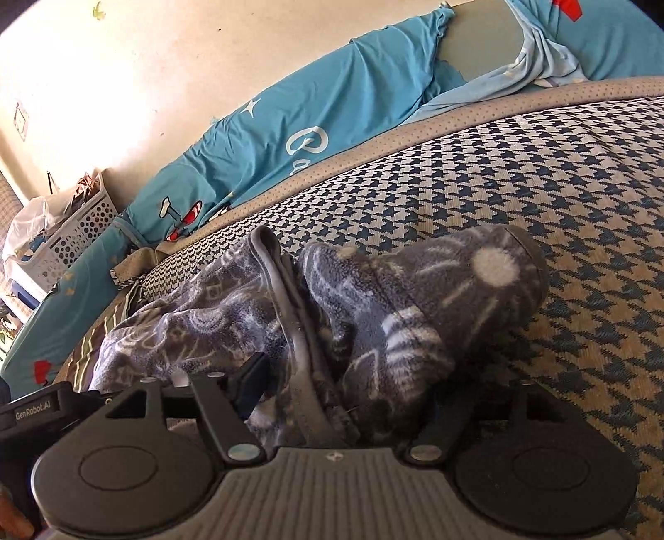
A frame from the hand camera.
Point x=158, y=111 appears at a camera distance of 0.562m.
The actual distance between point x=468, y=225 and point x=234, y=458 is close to 0.217m.
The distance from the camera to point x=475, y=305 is 0.089m.
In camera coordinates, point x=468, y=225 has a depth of 0.214m.
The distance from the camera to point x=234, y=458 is 0.053m.
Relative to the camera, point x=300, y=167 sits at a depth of 0.467m.
